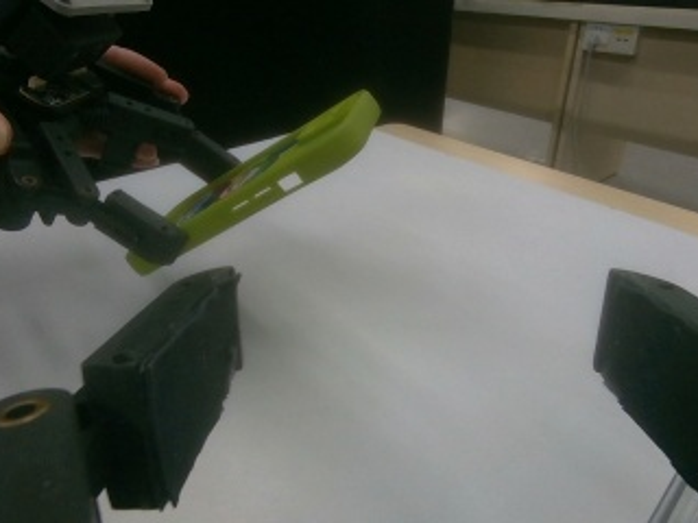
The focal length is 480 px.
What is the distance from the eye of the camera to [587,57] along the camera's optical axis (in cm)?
152.1

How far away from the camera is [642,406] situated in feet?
0.270

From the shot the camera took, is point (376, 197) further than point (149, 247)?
Yes

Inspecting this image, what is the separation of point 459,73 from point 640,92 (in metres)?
0.720

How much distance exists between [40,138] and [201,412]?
0.681 ft

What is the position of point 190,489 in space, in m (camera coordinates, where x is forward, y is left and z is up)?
(0.211, 0.069, -0.100)

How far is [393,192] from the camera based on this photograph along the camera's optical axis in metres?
0.469

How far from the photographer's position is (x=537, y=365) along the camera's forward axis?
0.262 meters

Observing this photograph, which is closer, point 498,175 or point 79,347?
point 79,347

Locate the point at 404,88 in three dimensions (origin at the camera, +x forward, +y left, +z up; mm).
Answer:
(1395, -166, 514)

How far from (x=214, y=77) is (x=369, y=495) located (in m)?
1.036

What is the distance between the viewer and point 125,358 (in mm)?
66

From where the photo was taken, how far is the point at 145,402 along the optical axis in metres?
0.064

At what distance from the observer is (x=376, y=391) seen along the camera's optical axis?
25.4 cm

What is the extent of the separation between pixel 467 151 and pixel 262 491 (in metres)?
0.502

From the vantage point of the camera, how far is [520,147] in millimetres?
1857

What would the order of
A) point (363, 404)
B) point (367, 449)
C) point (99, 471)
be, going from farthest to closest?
point (363, 404) → point (367, 449) → point (99, 471)

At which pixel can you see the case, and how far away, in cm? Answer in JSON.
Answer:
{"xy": [275, 164], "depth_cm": 22.5}
